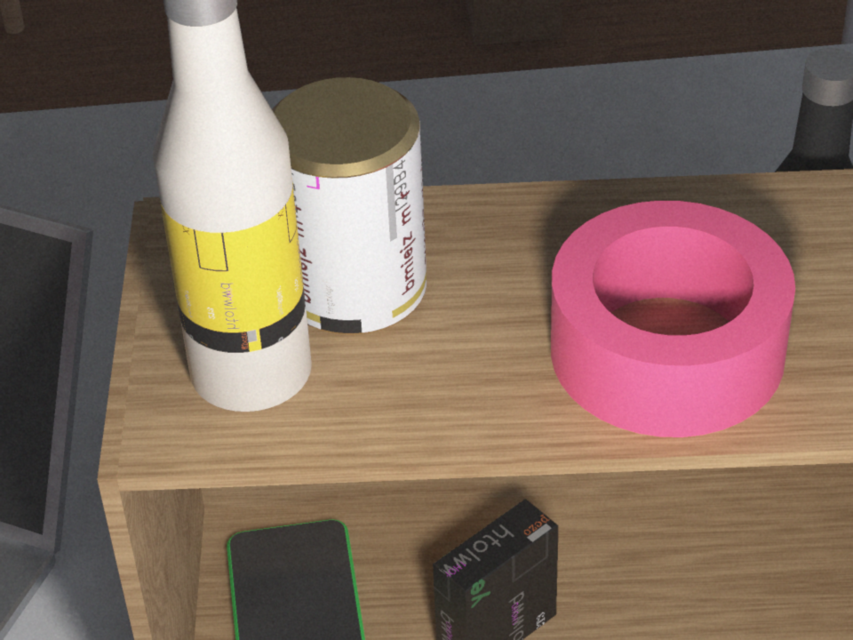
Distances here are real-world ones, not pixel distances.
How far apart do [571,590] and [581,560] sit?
2.4cm

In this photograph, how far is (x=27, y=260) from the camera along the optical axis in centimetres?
114.0

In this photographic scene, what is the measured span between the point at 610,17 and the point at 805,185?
1774 mm

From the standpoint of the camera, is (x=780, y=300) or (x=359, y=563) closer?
(x=780, y=300)

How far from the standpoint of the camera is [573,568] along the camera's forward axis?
3.829ft

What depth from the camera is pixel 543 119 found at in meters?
1.498

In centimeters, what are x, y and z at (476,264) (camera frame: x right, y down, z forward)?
(2.6, -2.9, 98.8)

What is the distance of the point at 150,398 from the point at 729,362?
27.8 cm

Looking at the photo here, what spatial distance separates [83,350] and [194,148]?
1.774ft

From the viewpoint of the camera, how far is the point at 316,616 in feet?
3.730

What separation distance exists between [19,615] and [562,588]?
331mm

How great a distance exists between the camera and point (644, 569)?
116.5 cm

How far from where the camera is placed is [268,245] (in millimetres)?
853

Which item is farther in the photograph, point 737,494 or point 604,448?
point 737,494

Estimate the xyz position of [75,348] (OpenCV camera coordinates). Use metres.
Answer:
(-0.210, 0.017, 1.145)

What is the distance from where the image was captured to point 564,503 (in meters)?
1.204

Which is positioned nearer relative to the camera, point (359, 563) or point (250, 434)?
point (250, 434)

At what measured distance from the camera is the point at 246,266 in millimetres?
854

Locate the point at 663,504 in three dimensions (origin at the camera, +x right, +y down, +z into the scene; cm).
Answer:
(14.9, 11.6, 120.1)

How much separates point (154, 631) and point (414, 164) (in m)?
0.282

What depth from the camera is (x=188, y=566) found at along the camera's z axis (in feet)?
3.695
